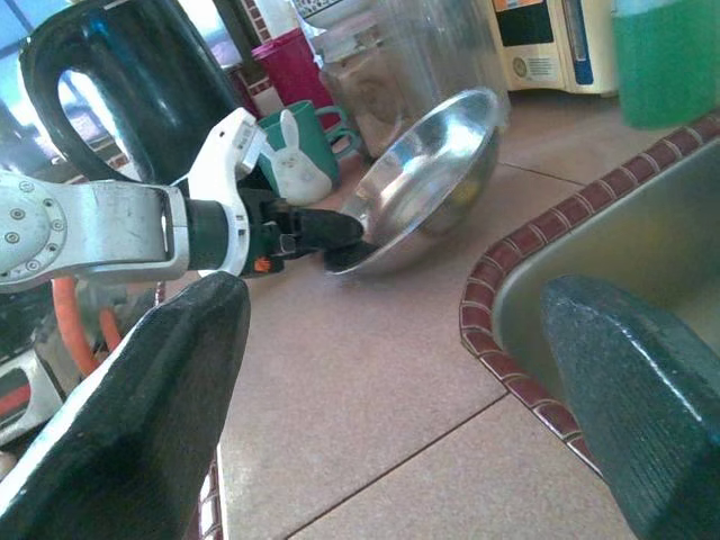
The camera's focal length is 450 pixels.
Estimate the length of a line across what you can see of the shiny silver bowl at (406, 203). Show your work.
Real size: about 15.5 cm
Edge pixels: (337, 273), (499, 111)
Size in pixels = sqrt((499 - 337)^2 + (273 - 111)^2) = 229 px
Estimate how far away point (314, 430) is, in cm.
23.0
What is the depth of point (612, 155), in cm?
32.3
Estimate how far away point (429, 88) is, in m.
0.430
